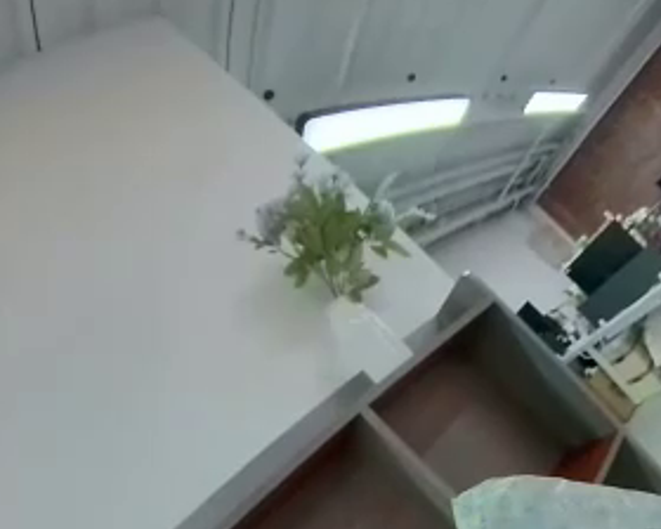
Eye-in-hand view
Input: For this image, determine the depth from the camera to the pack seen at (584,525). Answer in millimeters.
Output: ~70 millimeters
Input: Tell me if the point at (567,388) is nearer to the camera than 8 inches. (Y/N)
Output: N
